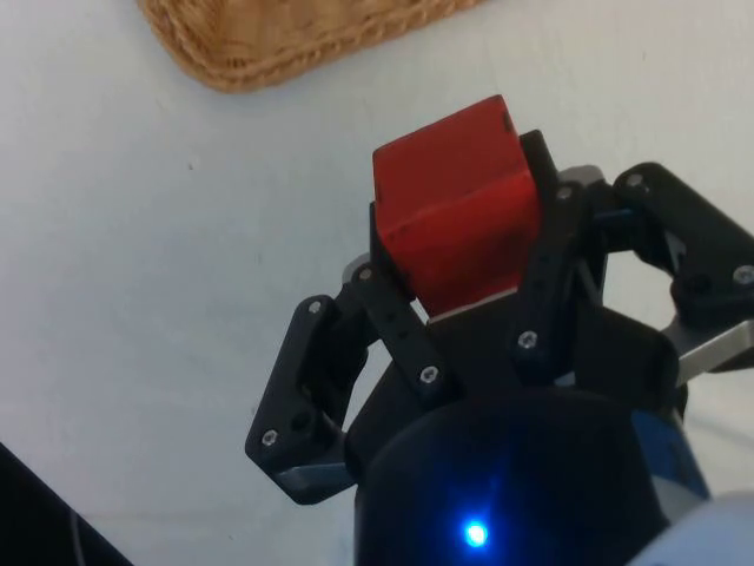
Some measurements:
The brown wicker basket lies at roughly fifteen inches from the camera.
